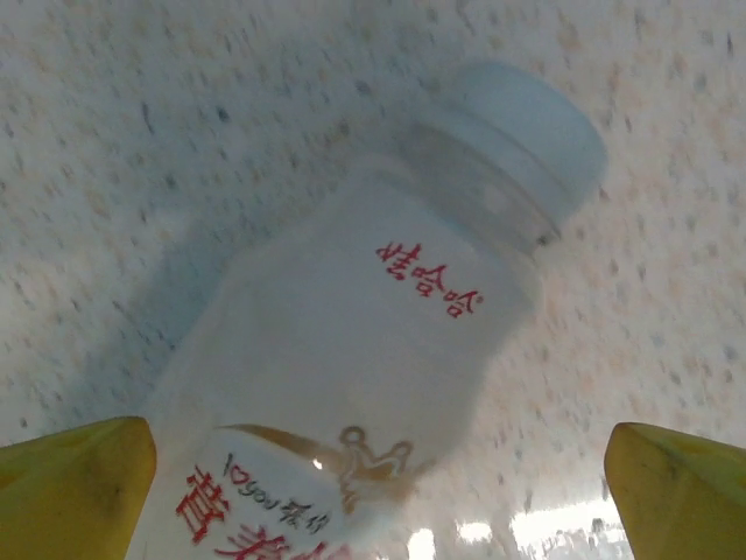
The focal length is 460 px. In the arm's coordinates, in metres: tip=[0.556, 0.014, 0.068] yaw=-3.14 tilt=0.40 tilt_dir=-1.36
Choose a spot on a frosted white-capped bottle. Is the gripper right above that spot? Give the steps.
Frosted white-capped bottle: at (322, 384)
Spot straight below the gripper: (394, 374)
Gap right in the image ≈ -0.014 m
Gap up in the image ≈ 0.009 m, after correcting for the viewing angle (in raw pixels, the point is below the landing spot)
Image right, in the arm's axes = (cos(yaw), sin(yaw)) = (cos(-3.14), sin(-3.14)) = (-1.000, -0.002)
Image up, in the arm's axes = (-sin(yaw), cos(yaw)) = (0.002, -1.000)
Move = gap right · image right + gap up · image up = -0.014 · (-1.000, -0.002) + 0.009 · (0.002, -1.000) = (0.014, -0.009) m
Goal = tip + move = (0.556, 0.014) + (0.014, -0.009) = (0.570, 0.005) m
Length of the move = √(0.014² + (-0.009)²) = 0.017 m
Lined up (within 0.02 m)? 0.017 < 0.02, so yes
